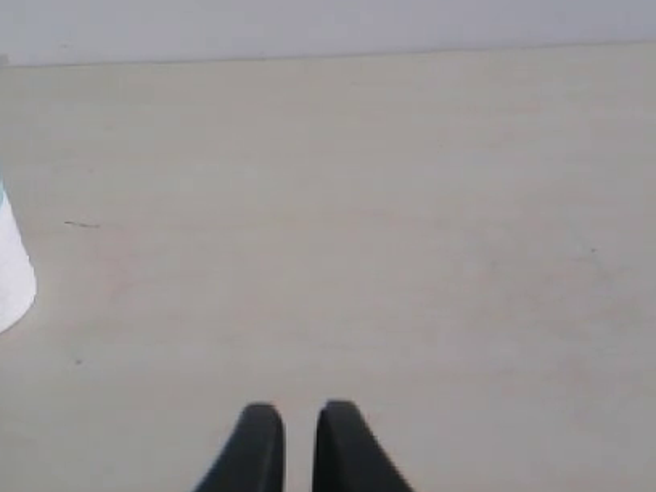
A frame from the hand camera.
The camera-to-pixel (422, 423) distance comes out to 33.8 cm.
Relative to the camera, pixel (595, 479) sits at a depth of 31.4 cm.
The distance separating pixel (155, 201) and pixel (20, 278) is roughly 11.5 cm.
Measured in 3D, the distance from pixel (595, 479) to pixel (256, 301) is 18.0 cm.
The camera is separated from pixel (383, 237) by 45.1 cm.
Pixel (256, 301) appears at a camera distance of 40.6 cm.
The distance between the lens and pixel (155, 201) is 48.8 cm.
